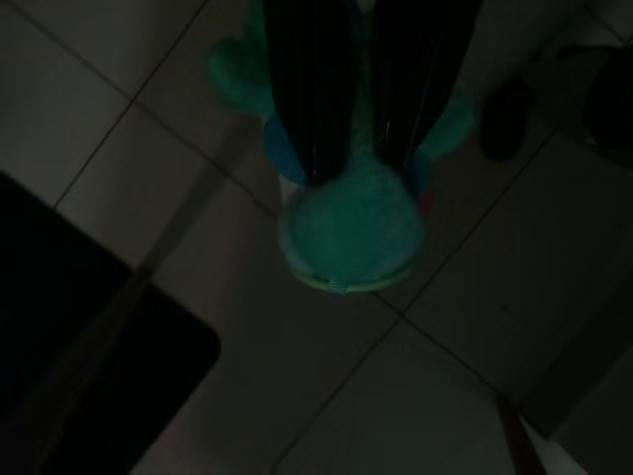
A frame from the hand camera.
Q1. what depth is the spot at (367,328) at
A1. 69.2 cm

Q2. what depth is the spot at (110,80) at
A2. 72.3 cm

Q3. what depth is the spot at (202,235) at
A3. 69.6 cm

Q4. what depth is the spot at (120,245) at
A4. 69.3 cm

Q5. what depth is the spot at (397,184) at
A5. 9.2 cm

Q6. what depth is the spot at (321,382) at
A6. 69.0 cm

